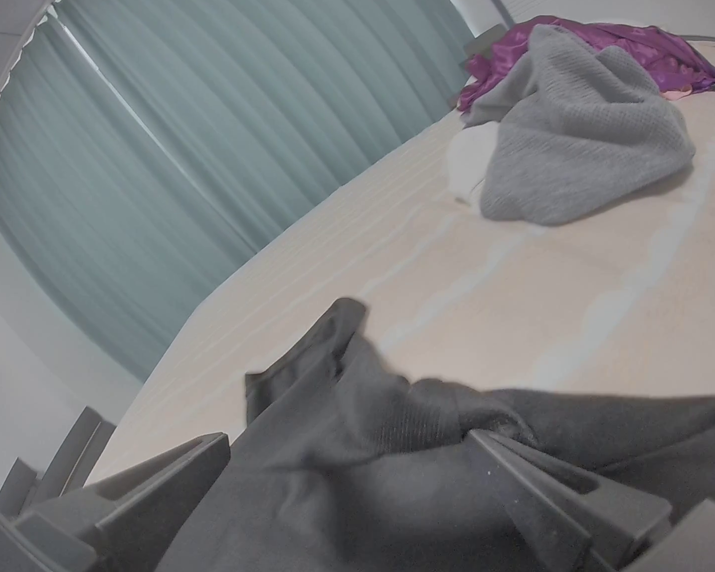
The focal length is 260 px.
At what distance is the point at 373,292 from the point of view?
0.706 feet

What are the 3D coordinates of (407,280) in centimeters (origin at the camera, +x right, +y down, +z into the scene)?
(3.8, -0.5, 19.9)

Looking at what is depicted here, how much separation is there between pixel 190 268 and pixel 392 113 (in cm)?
145.2

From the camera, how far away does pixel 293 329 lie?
252 mm

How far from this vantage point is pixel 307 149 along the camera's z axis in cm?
123.7

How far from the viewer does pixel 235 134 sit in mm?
1138

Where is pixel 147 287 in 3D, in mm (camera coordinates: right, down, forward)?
(-1395, -13, 1414)

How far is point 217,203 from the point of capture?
49.80 inches

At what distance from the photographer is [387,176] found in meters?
0.575

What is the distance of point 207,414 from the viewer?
8.81 inches

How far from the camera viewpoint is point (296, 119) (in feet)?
3.816

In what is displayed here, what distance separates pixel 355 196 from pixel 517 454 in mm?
613

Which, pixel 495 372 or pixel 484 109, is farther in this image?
pixel 484 109

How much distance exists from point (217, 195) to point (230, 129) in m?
0.349

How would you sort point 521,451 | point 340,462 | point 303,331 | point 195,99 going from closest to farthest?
1. point 521,451
2. point 340,462
3. point 303,331
4. point 195,99

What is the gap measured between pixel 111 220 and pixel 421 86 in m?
1.953

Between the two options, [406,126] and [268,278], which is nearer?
[268,278]

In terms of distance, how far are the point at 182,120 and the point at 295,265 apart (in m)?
1.293

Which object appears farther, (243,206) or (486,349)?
(243,206)

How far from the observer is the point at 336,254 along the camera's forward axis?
355mm

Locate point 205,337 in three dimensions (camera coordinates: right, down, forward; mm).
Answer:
(-330, 107, 498)

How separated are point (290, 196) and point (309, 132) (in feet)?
1.136

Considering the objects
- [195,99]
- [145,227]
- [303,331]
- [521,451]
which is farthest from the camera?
[145,227]
